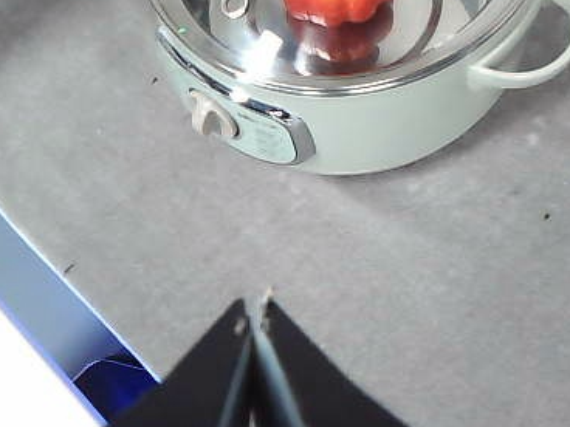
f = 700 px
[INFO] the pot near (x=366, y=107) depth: 37.8 cm
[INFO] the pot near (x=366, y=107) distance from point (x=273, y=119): 5.4 cm
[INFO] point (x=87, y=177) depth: 51.7 cm
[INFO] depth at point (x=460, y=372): 44.6 cm
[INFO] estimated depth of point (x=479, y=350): 44.8 cm
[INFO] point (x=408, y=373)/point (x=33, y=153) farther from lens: point (x=33, y=153)
